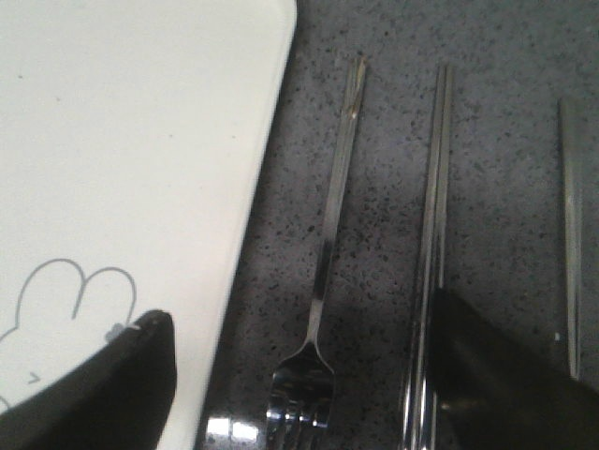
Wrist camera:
<question>Does the extended centerline of the gripper come within 3 centimeters of the silver fork located at (298, 412)?</question>
<answer>no</answer>
<question>If we only count the gripper's forward direction, how far is the silver fork located at (298, 412) from the fingertips? Answer in a sentence.</question>
<answer>It's 4.4 centimeters.</answer>
